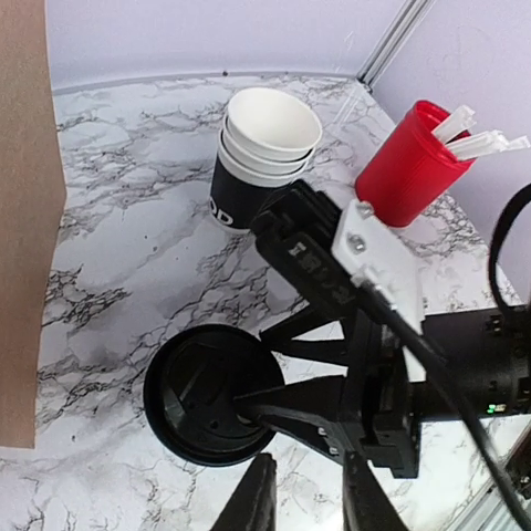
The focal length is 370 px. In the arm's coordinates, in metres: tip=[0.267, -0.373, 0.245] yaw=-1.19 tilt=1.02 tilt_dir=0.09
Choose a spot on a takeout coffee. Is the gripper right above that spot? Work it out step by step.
Takeout coffee: pixel (210, 393)
Going straight down, the gripper lands at: (221, 467)
Gap right in the image ≈ -0.010 m
Gap up in the image ≈ 0.043 m
Image right, in the arm's axes = (cos(yaw), sin(yaw)) = (cos(-1.19), sin(-1.19)) = (0.372, -0.928)
Image up, in the arm's axes = (-sin(yaw), cos(yaw)) = (0.928, 0.372)
Move = gap right × image right + gap up × image up = -0.010 × (0.372, -0.928) + 0.043 × (0.928, 0.372) = (0.036, 0.025) m
New position = tip + move = (0.267, -0.373) + (0.036, 0.025) = (0.303, -0.348) m
Distance to move = √(0.036² + 0.025²) = 0.044 m
Lined up (within 0.02 m)? 0.044 ≥ 0.02, so no
